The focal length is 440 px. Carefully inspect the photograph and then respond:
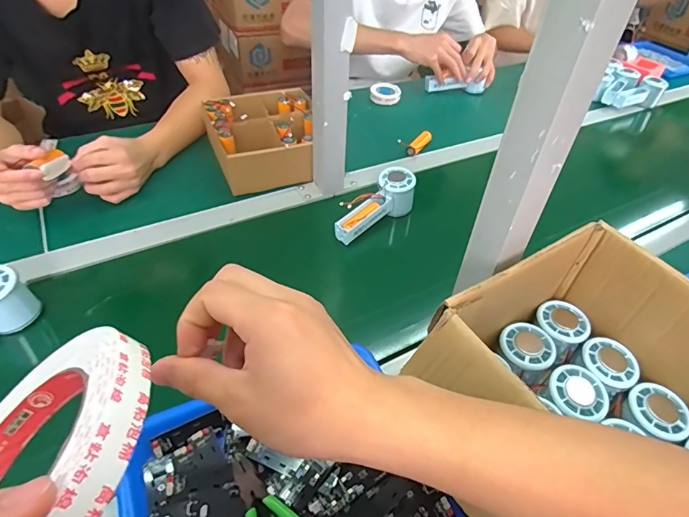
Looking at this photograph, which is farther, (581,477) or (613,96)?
(613,96)

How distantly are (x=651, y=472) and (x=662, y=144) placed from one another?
2.356 meters

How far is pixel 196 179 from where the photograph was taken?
28.31 inches

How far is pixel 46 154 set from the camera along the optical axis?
1.947ft

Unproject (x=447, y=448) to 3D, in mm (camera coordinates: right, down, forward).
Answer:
(52, 94, 213)

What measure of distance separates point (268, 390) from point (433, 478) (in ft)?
0.309

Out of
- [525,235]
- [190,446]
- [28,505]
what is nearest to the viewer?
[28,505]

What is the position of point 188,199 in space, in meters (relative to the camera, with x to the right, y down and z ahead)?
(-0.234, -0.089, 0.687)

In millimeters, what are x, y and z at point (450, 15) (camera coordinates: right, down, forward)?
(312, -708, 1245)

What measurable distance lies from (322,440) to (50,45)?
0.904 metres

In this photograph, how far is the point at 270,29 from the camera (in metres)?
1.412

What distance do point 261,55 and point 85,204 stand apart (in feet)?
3.266

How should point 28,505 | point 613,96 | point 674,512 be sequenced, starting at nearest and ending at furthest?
point 28,505 → point 674,512 → point 613,96

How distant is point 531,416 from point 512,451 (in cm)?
2.5

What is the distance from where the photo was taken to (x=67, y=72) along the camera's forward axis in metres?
0.879

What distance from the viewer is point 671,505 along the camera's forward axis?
0.180m

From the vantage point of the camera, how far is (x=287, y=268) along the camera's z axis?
0.777 m

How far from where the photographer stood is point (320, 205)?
2.401ft

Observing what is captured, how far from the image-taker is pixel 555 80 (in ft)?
0.904

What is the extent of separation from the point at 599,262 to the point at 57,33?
3.043 ft

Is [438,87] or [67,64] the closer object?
[67,64]

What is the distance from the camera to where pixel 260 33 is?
1.421 m

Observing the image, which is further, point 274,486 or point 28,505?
point 274,486
